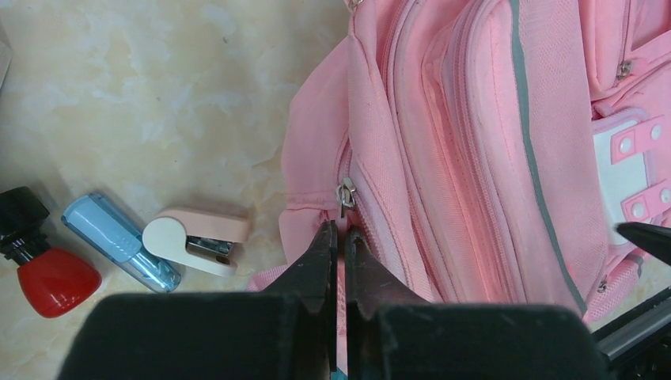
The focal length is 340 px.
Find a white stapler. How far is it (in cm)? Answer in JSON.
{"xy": [189, 237], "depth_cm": 23.1}
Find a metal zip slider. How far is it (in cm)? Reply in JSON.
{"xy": [346, 189], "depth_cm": 13.5}
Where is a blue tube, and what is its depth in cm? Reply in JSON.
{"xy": [94, 219], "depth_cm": 21.7}
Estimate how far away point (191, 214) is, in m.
0.227
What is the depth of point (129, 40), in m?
0.226
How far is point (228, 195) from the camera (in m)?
0.257
